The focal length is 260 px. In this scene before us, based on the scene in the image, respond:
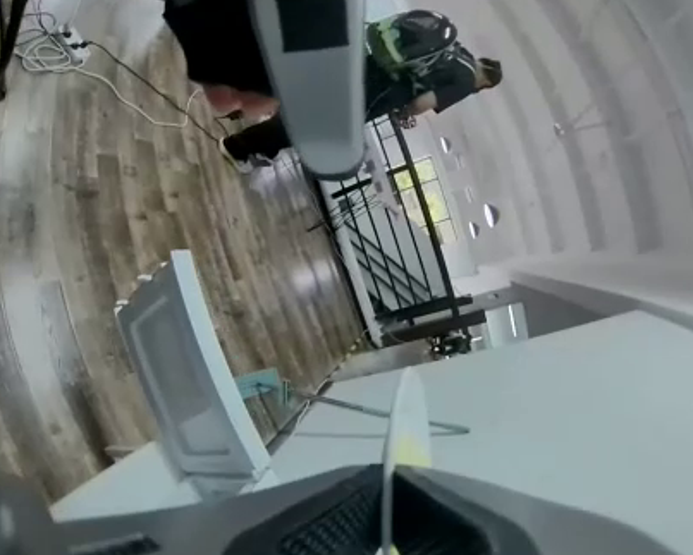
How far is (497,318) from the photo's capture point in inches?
167.61

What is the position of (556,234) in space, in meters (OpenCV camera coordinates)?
(3.576, -0.926, 3.719)

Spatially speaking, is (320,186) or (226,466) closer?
(226,466)

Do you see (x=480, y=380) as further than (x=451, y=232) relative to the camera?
No

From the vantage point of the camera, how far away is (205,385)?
34.4 cm

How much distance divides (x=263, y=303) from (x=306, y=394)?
0.652 meters

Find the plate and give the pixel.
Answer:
(401, 418)

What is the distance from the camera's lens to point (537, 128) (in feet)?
11.343

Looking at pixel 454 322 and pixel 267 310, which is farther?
pixel 454 322

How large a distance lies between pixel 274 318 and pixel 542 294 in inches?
114.93

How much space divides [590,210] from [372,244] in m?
3.270

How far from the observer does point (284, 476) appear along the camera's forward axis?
30.58 inches

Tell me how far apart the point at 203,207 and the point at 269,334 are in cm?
75.1

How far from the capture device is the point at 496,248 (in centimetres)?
494.6

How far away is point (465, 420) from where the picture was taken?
0.748 m

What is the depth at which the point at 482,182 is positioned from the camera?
4922 mm

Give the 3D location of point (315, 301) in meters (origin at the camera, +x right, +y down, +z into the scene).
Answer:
(-0.242, 0.182, 2.034)

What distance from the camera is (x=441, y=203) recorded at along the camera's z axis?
5323mm
